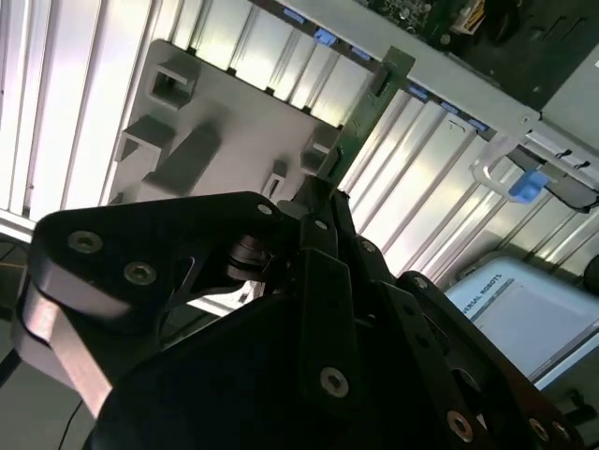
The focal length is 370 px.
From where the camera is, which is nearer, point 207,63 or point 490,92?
point 490,92

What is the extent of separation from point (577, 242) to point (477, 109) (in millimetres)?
348

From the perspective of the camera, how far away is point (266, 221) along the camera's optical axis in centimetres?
10.8

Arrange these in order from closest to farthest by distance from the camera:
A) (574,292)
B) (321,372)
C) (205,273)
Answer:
(321,372)
(205,273)
(574,292)

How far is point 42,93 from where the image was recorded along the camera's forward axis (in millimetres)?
361

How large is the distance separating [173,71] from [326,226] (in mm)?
252

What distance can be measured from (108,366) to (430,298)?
89 mm

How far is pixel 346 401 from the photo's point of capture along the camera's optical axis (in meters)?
0.061

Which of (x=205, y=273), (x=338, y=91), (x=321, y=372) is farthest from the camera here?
(x=338, y=91)

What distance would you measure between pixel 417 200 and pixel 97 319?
0.385 metres

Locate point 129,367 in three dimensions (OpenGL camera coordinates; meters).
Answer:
(-0.030, -0.025, -0.065)

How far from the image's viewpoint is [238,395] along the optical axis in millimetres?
61

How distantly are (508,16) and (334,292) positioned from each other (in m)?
0.260

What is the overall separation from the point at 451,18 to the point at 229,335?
32.9 cm

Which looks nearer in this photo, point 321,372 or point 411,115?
point 321,372

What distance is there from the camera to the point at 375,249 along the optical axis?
129mm

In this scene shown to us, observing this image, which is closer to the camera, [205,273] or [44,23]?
[205,273]

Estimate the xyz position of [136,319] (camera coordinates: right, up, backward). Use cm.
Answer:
(-3.0, -1.8, -6.7)

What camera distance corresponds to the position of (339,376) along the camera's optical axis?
6.5cm

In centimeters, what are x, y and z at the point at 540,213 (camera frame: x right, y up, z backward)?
(27.4, 1.1, -41.5)

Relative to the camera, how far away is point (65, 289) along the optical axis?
0.220 ft

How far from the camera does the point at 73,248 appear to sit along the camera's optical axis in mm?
70

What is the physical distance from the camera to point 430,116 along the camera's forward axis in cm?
36.3
